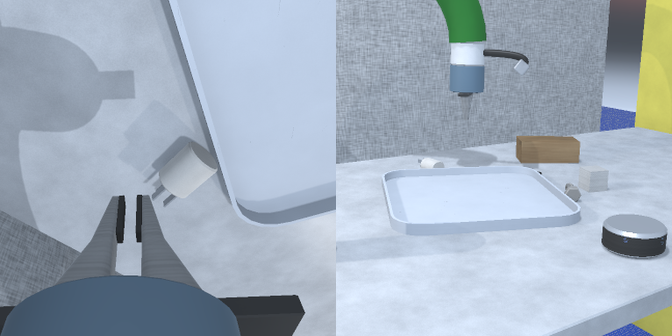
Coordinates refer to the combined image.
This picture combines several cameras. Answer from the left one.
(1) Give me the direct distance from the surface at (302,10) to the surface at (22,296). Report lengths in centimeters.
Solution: 46.7 cm
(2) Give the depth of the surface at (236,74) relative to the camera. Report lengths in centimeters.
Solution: 20.6 cm
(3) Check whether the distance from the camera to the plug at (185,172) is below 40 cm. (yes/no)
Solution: yes
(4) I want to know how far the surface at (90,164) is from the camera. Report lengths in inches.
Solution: 9.8 in
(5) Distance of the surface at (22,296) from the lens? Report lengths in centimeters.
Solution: 42.6 cm
